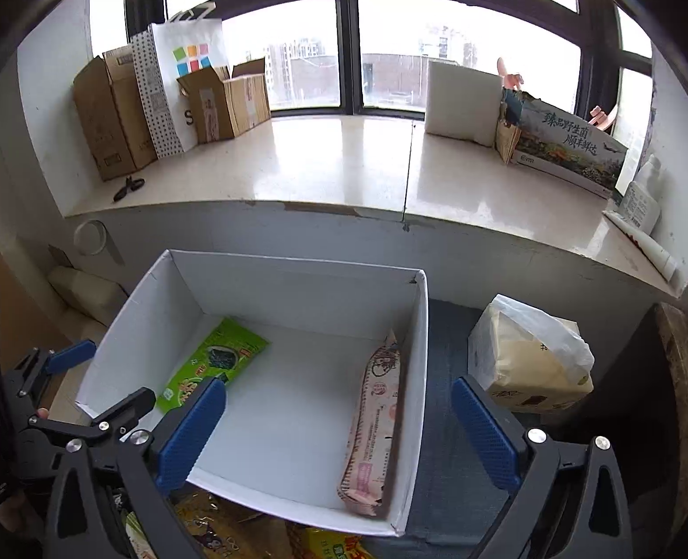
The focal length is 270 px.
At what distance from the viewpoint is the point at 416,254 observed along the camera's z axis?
0.317 meters

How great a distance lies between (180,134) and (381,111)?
551 mm

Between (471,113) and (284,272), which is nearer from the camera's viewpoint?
(284,272)

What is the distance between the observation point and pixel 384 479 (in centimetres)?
16.7

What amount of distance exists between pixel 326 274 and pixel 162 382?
0.800ft

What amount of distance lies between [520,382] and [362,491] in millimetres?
166

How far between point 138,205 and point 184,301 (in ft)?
0.767

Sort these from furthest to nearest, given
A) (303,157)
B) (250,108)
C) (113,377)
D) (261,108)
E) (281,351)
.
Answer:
(261,108) → (250,108) → (303,157) → (281,351) → (113,377)

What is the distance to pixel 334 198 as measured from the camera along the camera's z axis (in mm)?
311

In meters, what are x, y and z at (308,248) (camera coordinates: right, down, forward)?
(-0.046, -0.040, 0.351)

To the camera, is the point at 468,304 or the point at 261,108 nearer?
the point at 468,304

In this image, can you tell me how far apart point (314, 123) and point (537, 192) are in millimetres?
534

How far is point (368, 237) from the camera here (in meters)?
0.317

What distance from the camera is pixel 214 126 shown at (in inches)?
21.95

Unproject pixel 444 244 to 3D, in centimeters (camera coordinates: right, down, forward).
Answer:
(11.5, -4.2, 29.6)

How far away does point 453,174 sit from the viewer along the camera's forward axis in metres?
0.372

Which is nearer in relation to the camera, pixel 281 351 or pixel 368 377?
pixel 368 377

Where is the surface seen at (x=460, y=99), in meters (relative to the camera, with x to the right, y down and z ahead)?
(0.248, -0.388, 0.448)

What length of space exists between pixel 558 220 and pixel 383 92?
0.613 meters

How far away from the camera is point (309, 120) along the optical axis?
25.54 inches

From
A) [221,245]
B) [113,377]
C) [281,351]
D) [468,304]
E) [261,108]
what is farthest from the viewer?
[261,108]

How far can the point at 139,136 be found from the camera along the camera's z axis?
1.625ft

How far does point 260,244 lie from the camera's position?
36.6 cm
